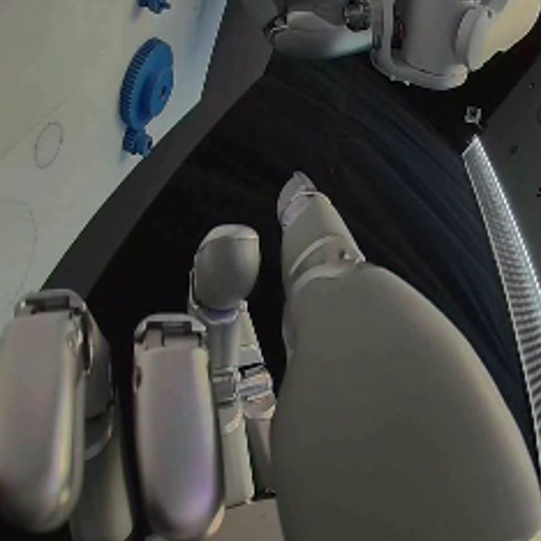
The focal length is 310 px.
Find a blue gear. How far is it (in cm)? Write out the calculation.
Pixel: (149, 84)
Endpoints: (127, 148), (162, 43)
Apparent size = √((162 - 127)² + (148 - 43)²) = 111 px
Physical size ≈ 7.4 cm
Distance from the camera = focal length × physical size / apparent size = 310 × 7.4 / 111 = 20.7 cm
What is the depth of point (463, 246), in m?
1.59
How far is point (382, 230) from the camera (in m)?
1.17
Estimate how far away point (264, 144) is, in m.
1.00
